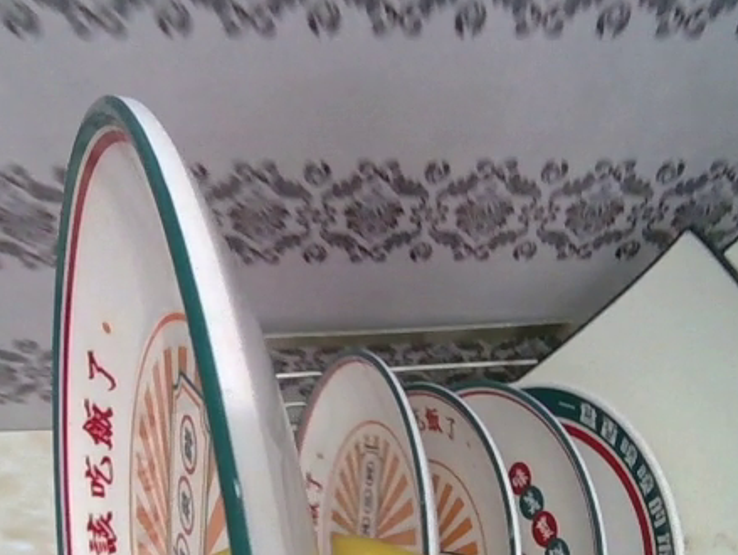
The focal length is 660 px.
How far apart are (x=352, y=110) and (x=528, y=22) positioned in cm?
8.0

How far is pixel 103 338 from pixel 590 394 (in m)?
0.248

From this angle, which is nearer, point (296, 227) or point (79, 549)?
point (79, 549)

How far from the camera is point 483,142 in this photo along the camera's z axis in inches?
12.69

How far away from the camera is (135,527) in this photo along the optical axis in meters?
0.195

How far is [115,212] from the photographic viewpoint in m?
0.157

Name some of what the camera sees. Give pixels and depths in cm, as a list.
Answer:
- round teal-rimmed plate (158, 394): 16.8 cm
- square plates (735, 463): 29.7 cm

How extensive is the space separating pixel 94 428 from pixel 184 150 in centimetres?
15.1

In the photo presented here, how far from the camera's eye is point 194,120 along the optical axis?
0.964 ft

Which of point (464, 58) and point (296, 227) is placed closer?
point (464, 58)

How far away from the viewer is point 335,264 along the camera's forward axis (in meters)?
0.373

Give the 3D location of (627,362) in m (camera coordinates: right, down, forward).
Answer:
(0.133, 0.045, 0.354)

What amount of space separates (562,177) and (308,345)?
18.2 cm

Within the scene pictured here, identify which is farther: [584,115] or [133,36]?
[584,115]

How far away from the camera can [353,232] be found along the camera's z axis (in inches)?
14.06

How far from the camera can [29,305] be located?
369 mm

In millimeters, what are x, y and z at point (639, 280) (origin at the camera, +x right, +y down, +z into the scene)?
(141, 2, 359)

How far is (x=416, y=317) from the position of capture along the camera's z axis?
1.364ft
